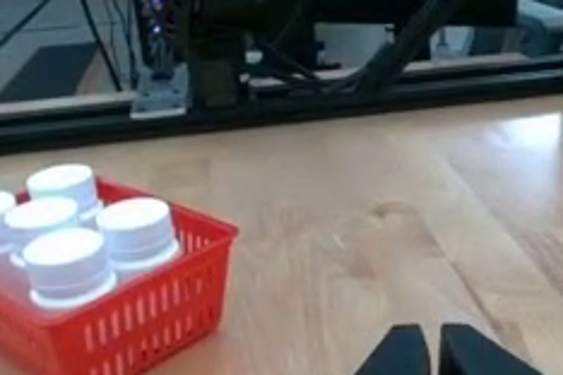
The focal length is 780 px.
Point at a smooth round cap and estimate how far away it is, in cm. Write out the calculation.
Position in the image: (66, 253)
Edges: (27, 274), (103, 252)
Span in pixels = √((103 − 27)² + (274 − 252)²) = 79 px
True span ≈ 3.5 cm
Distance = focal length × true span ÷ span in pixels = 780 × 3.5 ÷ 79 = 34.6 cm
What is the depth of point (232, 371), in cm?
38.8
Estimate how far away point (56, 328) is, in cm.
33.9
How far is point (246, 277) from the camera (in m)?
0.472
